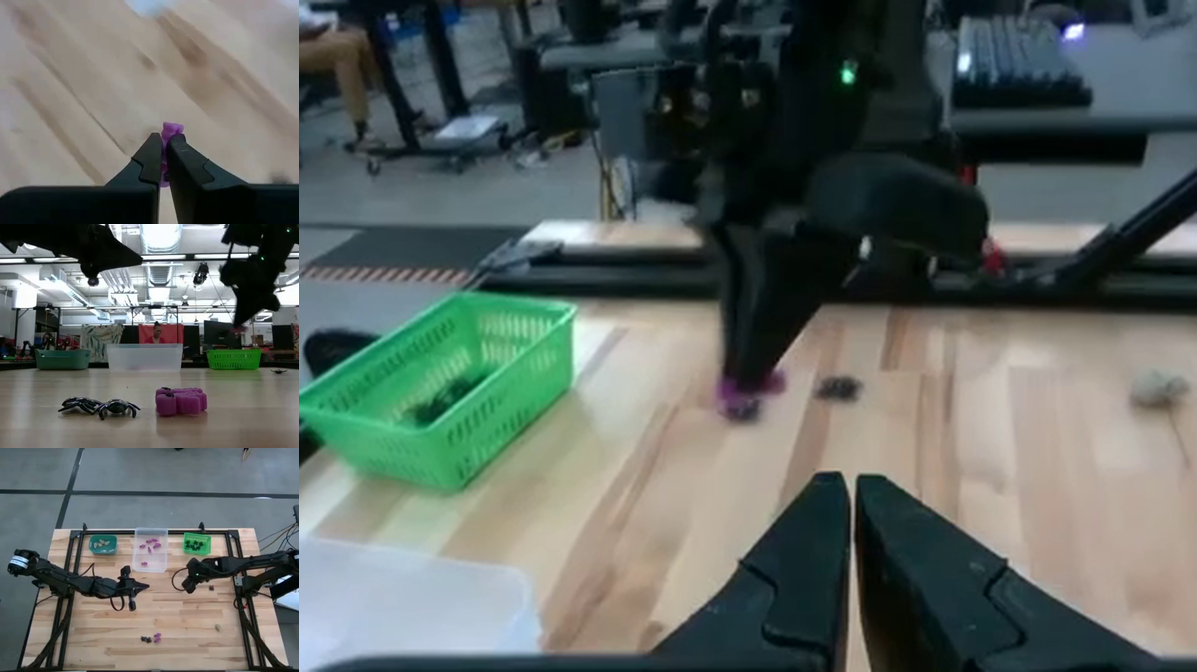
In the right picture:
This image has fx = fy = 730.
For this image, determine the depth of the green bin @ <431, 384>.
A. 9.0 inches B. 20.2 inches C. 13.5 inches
B
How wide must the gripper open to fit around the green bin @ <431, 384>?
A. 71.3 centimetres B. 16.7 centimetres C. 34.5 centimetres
B
